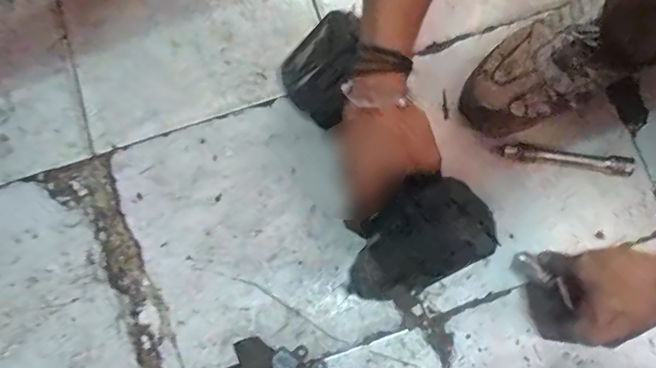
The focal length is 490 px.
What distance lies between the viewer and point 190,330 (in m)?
0.562

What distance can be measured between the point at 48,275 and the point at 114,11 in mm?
323

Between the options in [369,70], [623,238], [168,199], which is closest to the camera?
[369,70]

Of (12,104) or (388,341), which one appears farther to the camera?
(12,104)

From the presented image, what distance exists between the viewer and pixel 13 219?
611 mm

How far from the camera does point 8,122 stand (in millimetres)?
637

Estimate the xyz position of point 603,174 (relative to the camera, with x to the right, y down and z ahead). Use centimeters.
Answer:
(32.0, -1.1, 53.1)

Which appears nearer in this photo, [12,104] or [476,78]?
[476,78]

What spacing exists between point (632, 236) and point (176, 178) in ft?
1.723

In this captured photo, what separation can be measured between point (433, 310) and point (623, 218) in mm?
242

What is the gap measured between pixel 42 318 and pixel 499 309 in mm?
502

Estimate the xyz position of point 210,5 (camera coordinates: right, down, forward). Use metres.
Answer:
(-0.142, -0.222, 0.635)

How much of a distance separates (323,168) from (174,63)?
8.84 inches

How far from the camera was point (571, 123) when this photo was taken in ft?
1.775

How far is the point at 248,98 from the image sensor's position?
606 mm

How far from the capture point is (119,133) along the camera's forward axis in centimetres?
61.5

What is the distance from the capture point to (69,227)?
23.68 inches

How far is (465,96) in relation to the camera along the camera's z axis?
0.545m

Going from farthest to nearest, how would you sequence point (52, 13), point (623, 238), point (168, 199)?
1. point (52, 13)
2. point (168, 199)
3. point (623, 238)

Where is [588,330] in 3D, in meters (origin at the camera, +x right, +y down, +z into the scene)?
(0.231, 0.130, 0.408)

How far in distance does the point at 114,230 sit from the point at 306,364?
0.265 m

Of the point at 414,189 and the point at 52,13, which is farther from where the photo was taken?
the point at 52,13

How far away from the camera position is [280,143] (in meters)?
0.588
